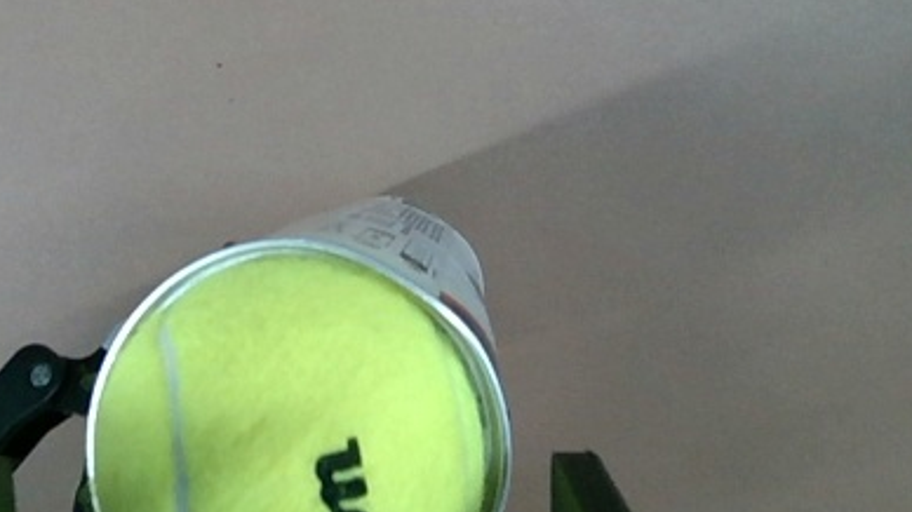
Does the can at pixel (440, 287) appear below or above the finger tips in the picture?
In the picture, the can at pixel (440, 287) is above the finger tips.
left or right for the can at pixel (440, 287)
That's right.
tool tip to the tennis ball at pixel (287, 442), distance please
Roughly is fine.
0.02 m, roughly.
